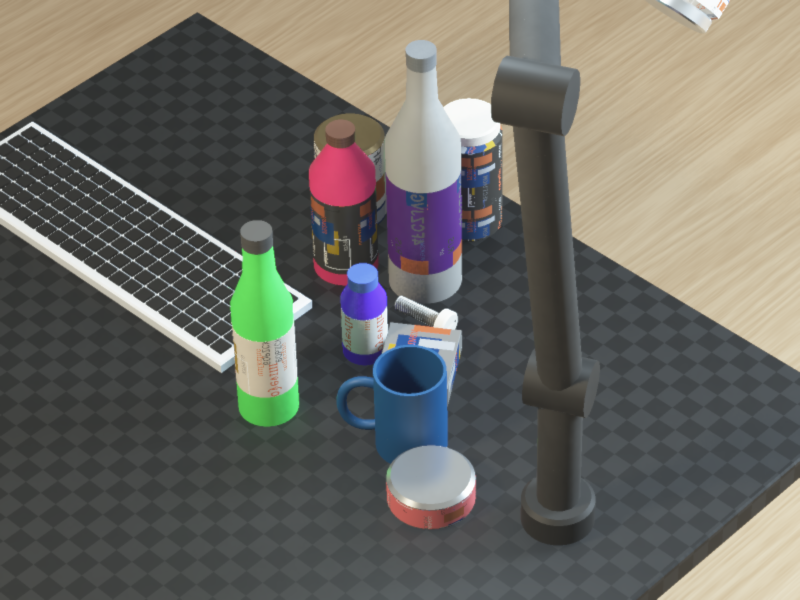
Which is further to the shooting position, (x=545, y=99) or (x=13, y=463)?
(x=13, y=463)

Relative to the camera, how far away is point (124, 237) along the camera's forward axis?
3.05 meters

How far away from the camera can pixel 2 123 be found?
4250mm

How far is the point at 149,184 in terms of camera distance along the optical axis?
3.13 meters

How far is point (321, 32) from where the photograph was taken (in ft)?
14.42

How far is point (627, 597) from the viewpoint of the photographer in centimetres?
268.2

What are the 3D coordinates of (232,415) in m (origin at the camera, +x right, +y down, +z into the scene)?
(-0.166, 0.115, 2.868)

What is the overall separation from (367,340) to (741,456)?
0.39 meters

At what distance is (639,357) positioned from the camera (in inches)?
114.85

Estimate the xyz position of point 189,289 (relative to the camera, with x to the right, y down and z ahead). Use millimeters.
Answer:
(-217, -11, 2980)

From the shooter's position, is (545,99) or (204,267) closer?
(545,99)

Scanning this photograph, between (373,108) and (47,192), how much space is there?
1220 millimetres

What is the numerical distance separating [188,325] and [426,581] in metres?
0.41

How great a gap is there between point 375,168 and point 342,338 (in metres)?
0.20

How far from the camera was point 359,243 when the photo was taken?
297.1 cm

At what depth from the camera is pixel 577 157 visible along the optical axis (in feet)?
13.67

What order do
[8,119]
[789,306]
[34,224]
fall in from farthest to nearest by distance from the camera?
1. [8,119]
2. [789,306]
3. [34,224]

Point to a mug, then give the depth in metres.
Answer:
(403,400), 2.747 metres
